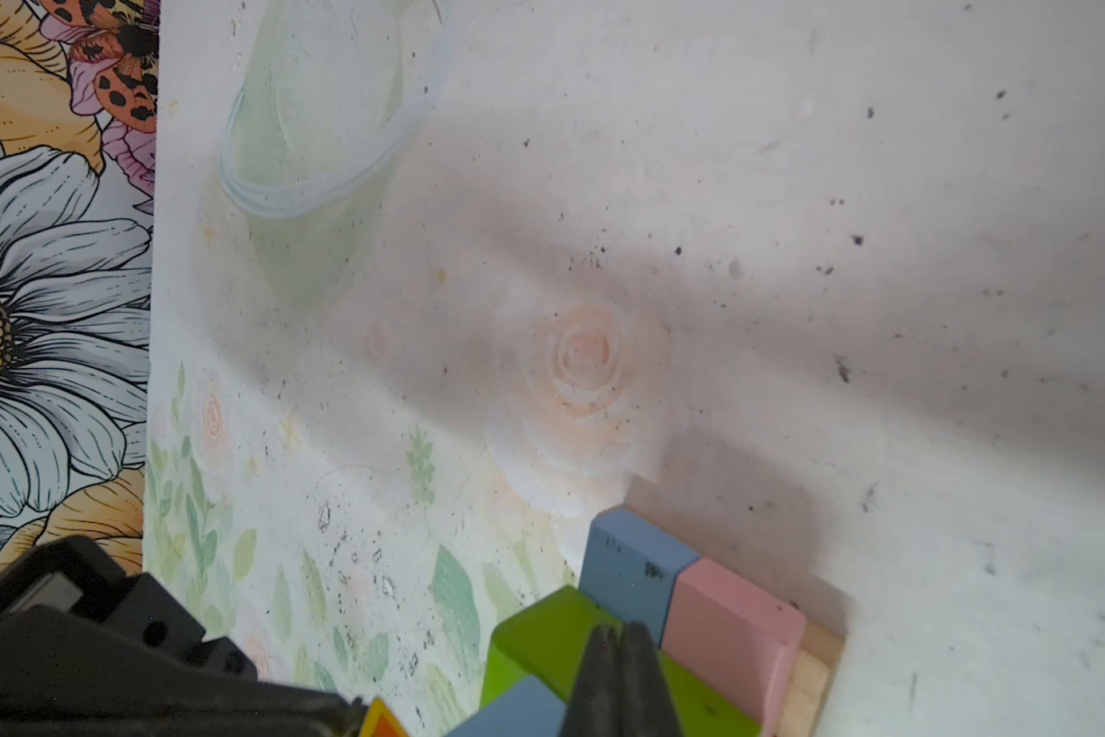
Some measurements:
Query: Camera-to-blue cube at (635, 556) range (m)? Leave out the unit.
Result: 0.142
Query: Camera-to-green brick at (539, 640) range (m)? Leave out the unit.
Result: 0.132
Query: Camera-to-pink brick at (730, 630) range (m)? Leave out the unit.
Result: 0.126
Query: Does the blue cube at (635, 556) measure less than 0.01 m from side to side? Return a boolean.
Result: false
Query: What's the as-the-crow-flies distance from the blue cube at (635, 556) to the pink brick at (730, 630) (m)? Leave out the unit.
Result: 0.029
